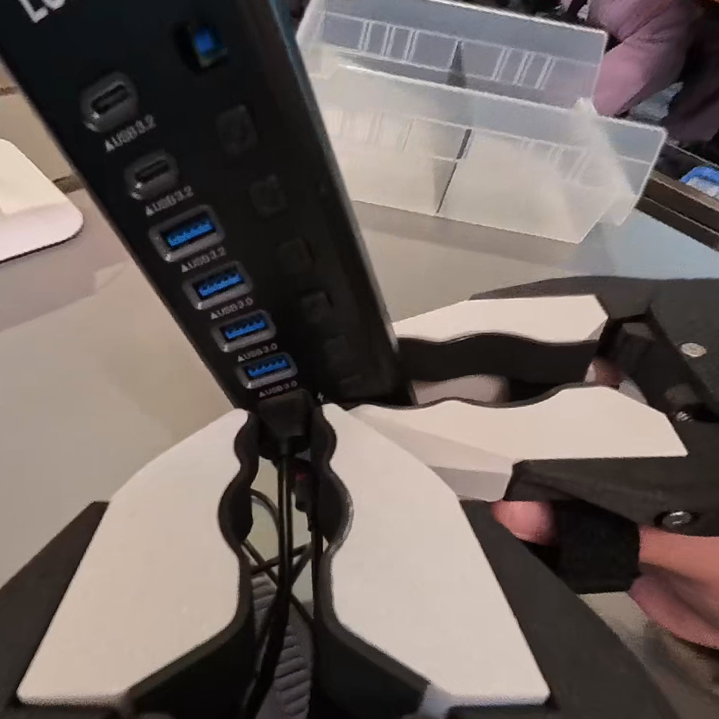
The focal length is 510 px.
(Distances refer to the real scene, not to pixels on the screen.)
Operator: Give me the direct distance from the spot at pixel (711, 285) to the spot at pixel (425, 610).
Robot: roughly 158 mm
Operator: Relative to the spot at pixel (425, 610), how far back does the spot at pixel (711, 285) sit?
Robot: roughly 111 mm
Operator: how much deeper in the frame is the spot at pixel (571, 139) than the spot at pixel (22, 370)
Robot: roughly 169 mm
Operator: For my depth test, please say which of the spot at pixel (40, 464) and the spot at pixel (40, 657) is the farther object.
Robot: the spot at pixel (40, 464)
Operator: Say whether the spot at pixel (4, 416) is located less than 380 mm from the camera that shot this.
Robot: yes
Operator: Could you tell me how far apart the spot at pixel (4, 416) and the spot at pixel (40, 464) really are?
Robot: roughly 41 mm
